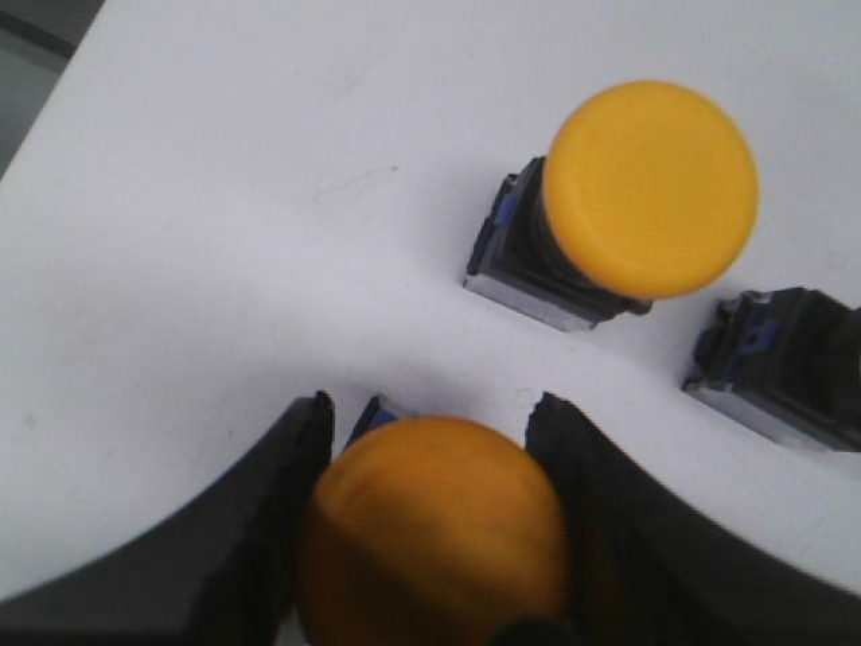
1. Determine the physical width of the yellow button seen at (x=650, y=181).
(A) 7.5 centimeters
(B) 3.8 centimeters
(B) 3.8 centimeters
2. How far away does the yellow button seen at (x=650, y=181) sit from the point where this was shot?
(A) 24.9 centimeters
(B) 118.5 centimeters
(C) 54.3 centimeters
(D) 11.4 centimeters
(D) 11.4 centimeters
